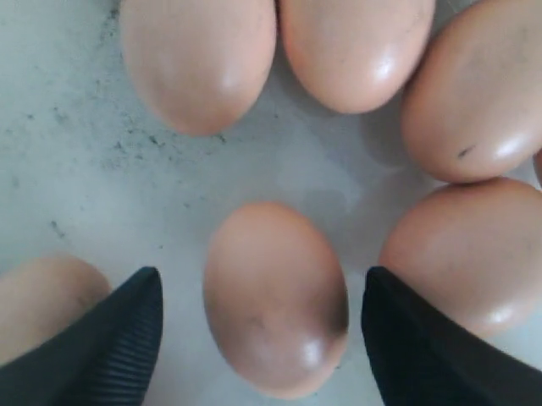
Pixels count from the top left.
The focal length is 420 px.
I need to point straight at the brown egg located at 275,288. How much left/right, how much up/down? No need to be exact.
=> The gripper is lined up with the brown egg located at 275,288 once it moves 2 mm to the right and 7 mm up.
